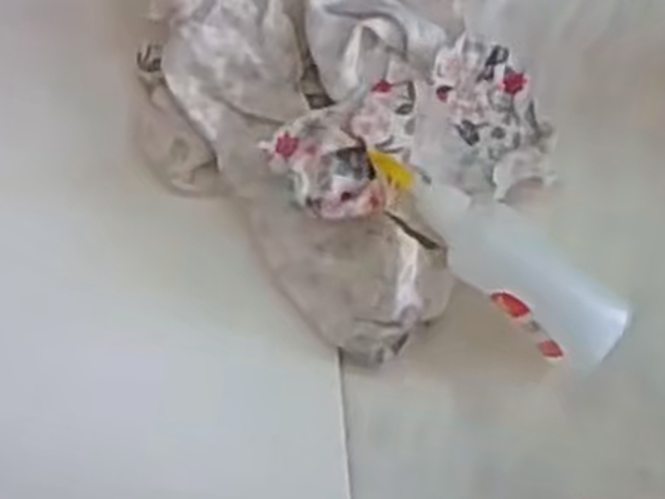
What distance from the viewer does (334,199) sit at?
0.399 m

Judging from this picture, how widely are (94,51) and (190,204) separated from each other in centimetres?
7.3

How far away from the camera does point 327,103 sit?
41.7cm

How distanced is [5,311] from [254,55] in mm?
130

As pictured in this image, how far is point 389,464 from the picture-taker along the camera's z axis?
16.40 inches

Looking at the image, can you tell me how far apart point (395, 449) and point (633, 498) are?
85mm

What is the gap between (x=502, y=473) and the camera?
1.357ft

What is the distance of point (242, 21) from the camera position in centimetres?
42.0

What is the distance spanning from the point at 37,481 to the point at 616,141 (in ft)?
0.800

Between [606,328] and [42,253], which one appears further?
[42,253]

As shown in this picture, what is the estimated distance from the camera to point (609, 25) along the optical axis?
0.433m

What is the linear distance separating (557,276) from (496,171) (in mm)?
45

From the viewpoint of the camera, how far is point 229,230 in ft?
1.426

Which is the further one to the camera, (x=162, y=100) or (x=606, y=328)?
(x=162, y=100)

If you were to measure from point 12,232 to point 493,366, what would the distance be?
0.183 meters

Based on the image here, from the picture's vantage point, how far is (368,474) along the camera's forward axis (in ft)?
1.367

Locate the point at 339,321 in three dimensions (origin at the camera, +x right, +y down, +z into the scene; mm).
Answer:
(3, 25, 413)

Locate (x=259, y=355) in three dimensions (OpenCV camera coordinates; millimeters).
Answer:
(-26, 38, 430)

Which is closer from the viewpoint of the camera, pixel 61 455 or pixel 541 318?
pixel 541 318

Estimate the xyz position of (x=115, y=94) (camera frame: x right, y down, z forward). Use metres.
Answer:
(-0.082, -0.059, 0.445)

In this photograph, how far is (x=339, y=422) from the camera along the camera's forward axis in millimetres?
418
